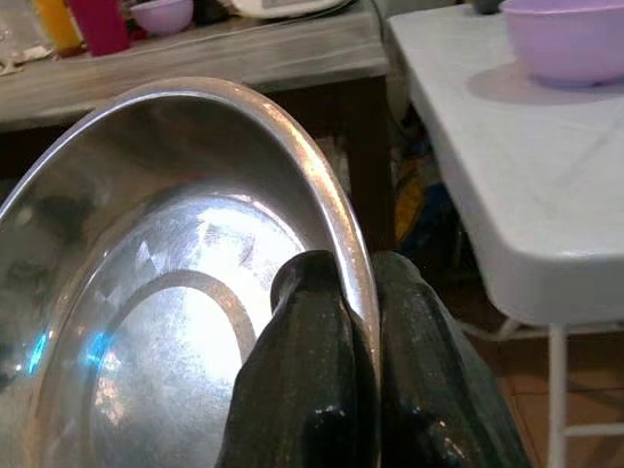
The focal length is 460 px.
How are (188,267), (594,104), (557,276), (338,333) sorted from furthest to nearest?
(594,104) → (557,276) → (188,267) → (338,333)

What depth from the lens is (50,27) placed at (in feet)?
3.25

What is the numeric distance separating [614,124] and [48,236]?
340 millimetres

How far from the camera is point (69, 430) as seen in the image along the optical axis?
0.511ft

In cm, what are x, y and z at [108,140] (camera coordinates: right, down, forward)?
(-6.4, -3.0, 14.8)

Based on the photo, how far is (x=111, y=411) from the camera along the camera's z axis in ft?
0.49

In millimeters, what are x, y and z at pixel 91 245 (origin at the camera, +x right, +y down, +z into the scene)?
(-81, 4, 171)

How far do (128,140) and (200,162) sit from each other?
2.4 centimetres

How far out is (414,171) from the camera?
0.95m

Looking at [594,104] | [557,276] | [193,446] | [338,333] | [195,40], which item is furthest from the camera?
[195,40]

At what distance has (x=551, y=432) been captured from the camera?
76.3 cm

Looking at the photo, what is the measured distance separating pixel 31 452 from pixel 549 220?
0.24 meters

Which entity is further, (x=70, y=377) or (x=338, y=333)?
(x=70, y=377)

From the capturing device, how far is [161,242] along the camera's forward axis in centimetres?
16.1

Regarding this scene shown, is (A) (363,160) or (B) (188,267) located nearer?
(B) (188,267)

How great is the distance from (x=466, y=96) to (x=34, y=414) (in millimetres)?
392

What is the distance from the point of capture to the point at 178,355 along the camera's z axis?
0.14 meters

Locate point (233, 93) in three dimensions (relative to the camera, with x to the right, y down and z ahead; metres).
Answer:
(-0.019, -0.034, 0.112)

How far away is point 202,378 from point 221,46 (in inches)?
31.59

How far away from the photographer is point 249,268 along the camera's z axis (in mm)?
137

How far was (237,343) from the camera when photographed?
12.9cm
